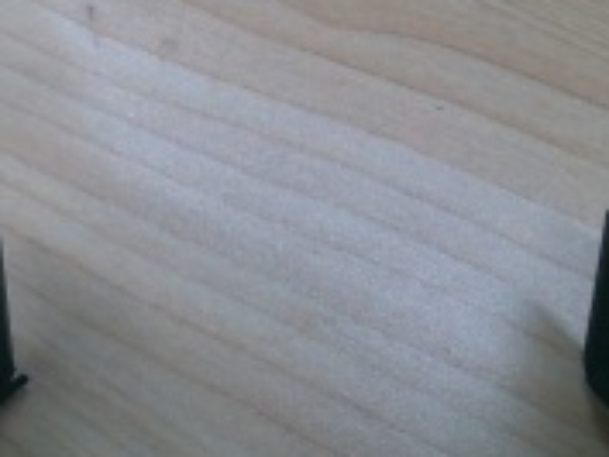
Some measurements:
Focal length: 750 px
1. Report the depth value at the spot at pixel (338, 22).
13.4 cm
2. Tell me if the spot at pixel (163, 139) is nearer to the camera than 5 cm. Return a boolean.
false
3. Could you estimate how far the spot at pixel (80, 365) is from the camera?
10.4 cm
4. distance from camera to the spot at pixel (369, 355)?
10.9 cm
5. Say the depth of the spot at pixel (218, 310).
11.0 cm
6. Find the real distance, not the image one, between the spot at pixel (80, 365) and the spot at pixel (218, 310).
2.1 cm
